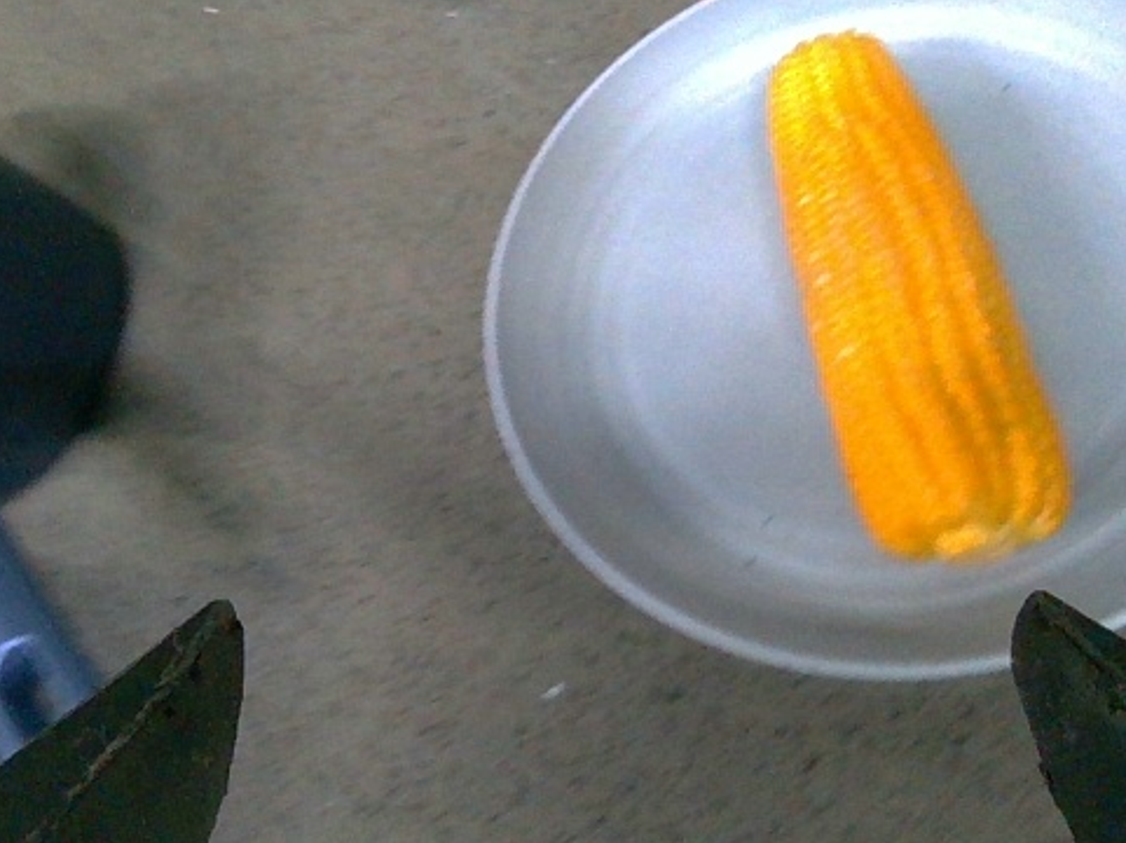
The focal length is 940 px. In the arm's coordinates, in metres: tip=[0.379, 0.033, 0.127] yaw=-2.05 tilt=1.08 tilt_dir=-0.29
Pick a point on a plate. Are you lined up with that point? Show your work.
Plate: pixel (1117, 122)
Going straight down, the gripper lands at: (794, 813)
Error right in the image ≈ 0.115 m
Error up in the image ≈ 0.171 m
Image right, in the arm's axes = (cos(yaw), sin(yaw)) = (cos(-2.05), sin(-2.05)) = (-0.461, -0.887)
Image up, in the arm's axes = (-sin(yaw), cos(yaw)) = (0.887, -0.461)
Move = error right × image right + error up × image up = 0.115 × (-0.461, -0.887) + 0.171 × (0.887, -0.461) = (0.099, -0.181) m
Goal = tip + move = (0.379, 0.033) + (0.099, -0.181) = (0.478, -0.148) m
Length of the move = √(0.099² + (-0.181)²) = 0.206 m
Lined up (within 0.02 m)? 0.206 ≥ 0.02, so no
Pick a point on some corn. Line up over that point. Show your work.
Corn: pixel (951, 443)
Going straight down, the gripper lands at: (794, 813)
Error right in the image ≈ 0.049 m
Error up in the image ≈ 0.070 m
Image right, in the arm's axes = (cos(yaw), sin(yaw)) = (cos(-2.05), sin(-2.05)) = (-0.461, -0.887)
Image up, in the arm's axes = (-sin(yaw), cos(yaw)) = (0.887, -0.461)
Move = error right × image right + error up × image up = 0.049 × (-0.461, -0.887) + 0.070 × (0.887, -0.461) = (0.040, -0.076) m
Goal = tip + move = (0.379, 0.033) + (0.040, -0.076) = (0.419, -0.043) m
Length of the move = √(0.040² + (-0.076)²) = 0.086 m
Already lined up (within 0.02 m)? 0.086 ≥ 0.02, so no
